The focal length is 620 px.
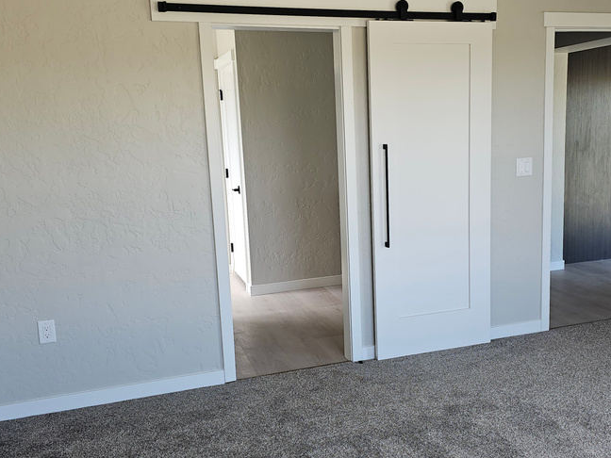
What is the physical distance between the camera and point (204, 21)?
338 centimetres

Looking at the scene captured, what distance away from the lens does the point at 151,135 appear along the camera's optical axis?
11.2 feet

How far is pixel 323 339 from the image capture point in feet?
14.3

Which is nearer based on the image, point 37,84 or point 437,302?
point 37,84

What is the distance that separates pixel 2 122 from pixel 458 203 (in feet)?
8.51

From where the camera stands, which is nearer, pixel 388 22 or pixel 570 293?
pixel 388 22

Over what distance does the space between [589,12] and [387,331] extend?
250cm

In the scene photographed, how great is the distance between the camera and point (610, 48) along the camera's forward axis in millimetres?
5922

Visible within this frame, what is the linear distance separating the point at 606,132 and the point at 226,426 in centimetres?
499

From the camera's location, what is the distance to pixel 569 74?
5.99 metres

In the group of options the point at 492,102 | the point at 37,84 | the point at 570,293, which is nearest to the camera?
the point at 37,84

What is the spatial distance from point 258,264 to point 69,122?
2761mm

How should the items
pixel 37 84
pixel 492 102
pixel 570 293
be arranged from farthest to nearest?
pixel 570 293, pixel 492 102, pixel 37 84

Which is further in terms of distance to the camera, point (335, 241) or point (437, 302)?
point (335, 241)

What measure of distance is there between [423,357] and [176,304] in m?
1.56

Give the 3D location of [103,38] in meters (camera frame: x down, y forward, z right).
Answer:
(-0.98, 3.27, -1.03)

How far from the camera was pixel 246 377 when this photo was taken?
12.3ft

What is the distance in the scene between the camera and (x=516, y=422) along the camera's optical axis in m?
2.93

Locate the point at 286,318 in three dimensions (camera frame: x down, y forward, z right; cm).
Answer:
(72, 494, -15)

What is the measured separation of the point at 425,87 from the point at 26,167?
2.25m

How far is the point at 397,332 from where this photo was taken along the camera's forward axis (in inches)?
153

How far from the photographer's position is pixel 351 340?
152 inches

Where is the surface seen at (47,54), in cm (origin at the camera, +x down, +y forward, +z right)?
(-88, 321, -129)
